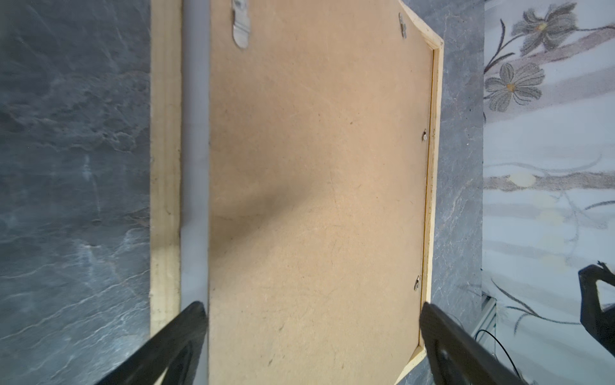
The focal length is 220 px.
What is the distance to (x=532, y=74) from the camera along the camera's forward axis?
0.47 m

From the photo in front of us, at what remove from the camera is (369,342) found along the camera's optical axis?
9.29 inches

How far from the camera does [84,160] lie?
0.369 ft

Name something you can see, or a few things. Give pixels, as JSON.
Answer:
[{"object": "pale band", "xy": [194, 150]}]

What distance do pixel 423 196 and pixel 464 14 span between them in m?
0.34

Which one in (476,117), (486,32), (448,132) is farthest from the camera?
(486,32)

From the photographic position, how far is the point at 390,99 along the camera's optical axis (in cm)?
24.0

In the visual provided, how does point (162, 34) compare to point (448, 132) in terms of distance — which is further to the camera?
point (448, 132)

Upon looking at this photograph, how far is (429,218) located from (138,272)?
0.34 meters

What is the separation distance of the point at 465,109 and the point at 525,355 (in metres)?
0.63

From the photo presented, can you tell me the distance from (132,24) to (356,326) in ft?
0.91

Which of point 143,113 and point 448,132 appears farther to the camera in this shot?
point 448,132

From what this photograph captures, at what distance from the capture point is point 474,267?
1.601ft

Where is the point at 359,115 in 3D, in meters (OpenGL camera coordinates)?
(0.043, 0.066, -0.204)

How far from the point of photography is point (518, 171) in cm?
51.7

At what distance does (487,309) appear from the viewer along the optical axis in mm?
559

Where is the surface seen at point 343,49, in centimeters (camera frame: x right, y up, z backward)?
(2.4, 11.3, -18.5)

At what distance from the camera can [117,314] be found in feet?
0.40
